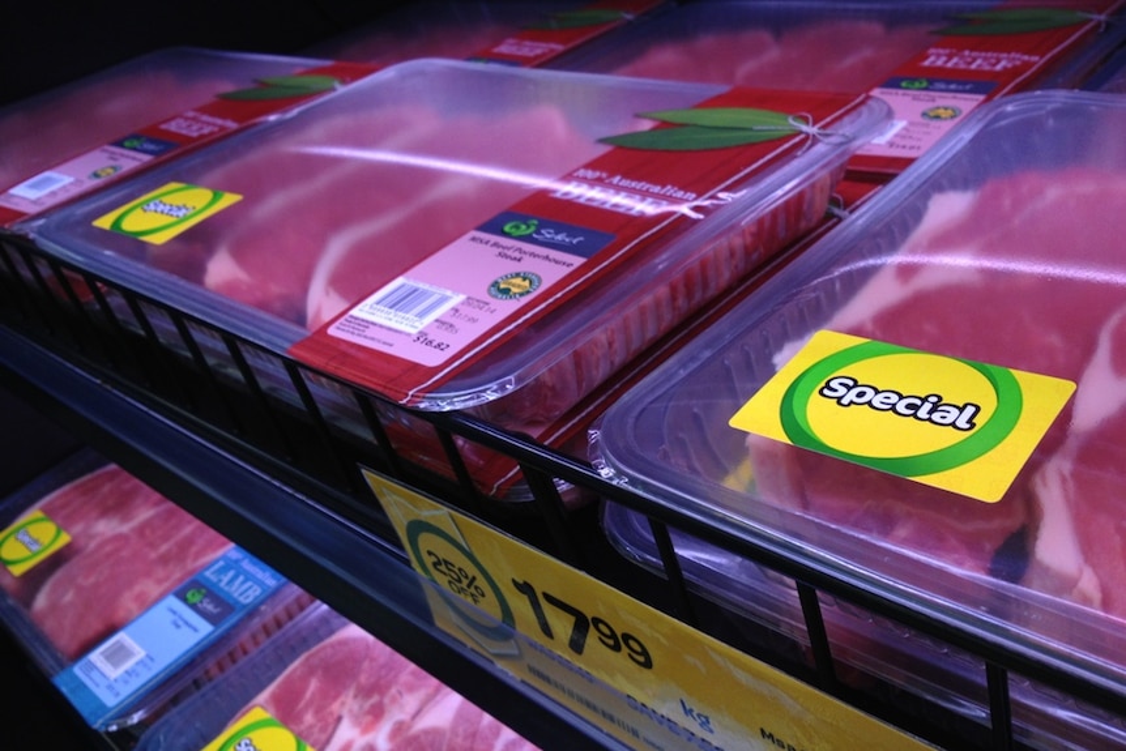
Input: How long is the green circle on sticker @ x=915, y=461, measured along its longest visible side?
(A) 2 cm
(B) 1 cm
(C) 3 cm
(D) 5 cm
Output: D
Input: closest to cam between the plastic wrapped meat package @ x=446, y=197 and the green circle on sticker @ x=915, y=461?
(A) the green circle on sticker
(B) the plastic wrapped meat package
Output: A
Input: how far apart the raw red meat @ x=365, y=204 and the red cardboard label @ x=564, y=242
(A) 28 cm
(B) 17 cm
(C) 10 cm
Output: C
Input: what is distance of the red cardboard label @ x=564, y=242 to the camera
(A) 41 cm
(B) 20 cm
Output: A
